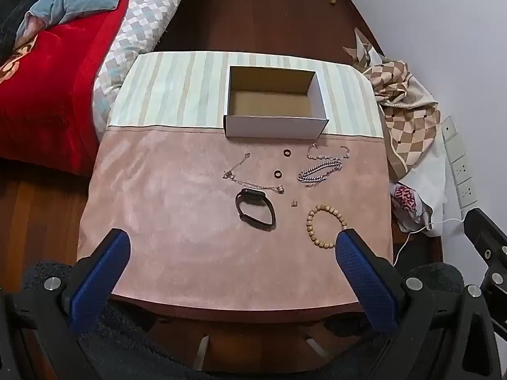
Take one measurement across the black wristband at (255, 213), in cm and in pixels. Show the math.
Physical size ~ 6.1 cm
Edge pixels: (255, 190), (255, 227)
Size in the image = 227 - 190 = 37 px
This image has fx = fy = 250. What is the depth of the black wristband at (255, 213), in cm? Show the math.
Depth = focal length * physical size / size in the image = 250 * 6.1 / 37 = 41.2 cm
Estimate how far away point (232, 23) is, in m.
1.31
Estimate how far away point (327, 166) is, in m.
0.44
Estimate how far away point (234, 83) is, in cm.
49.1
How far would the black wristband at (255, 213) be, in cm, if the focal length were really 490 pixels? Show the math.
Depth = focal length * physical size / size in the image = 490 * 6.1 / 37 = 80.8 cm
